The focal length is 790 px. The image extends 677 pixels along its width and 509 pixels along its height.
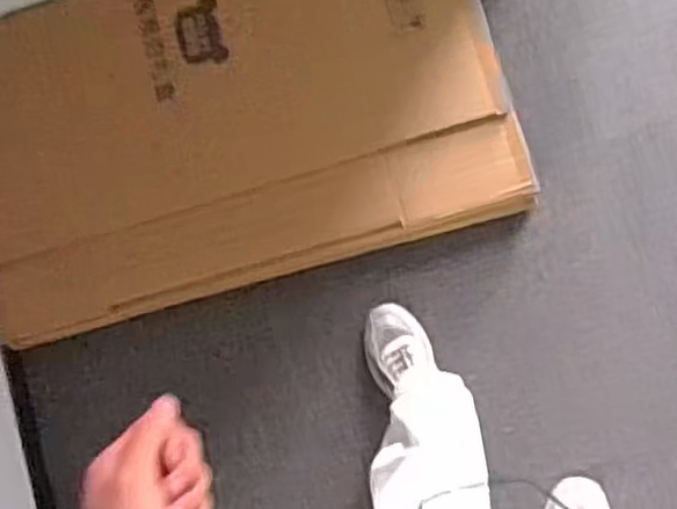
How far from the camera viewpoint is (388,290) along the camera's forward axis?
4.411ft

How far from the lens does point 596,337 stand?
134.0 centimetres

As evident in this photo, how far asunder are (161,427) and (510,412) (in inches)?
38.91

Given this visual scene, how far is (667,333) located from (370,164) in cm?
56.2

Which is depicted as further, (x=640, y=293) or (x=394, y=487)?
(x=640, y=293)

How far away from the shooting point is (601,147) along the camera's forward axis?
4.409ft

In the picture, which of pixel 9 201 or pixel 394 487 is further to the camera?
pixel 9 201

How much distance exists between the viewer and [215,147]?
137.6cm

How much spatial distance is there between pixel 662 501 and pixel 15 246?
3.774ft

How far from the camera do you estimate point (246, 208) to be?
4.552 feet

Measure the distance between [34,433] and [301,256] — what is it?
55.1 cm

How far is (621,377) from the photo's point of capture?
1.33 metres

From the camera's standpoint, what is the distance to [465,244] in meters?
1.33

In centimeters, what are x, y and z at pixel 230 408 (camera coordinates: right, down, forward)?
(-19.1, 27.0, 139.4)

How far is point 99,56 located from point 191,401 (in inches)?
24.64

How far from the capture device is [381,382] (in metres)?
1.30

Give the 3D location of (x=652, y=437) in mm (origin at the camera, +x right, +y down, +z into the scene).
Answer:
(510, 298, 1322)

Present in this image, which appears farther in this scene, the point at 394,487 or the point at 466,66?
the point at 466,66

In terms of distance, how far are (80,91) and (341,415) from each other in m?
0.72

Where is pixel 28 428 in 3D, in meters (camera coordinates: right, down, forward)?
(-0.534, 0.299, 1.354)

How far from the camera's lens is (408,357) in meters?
1.28
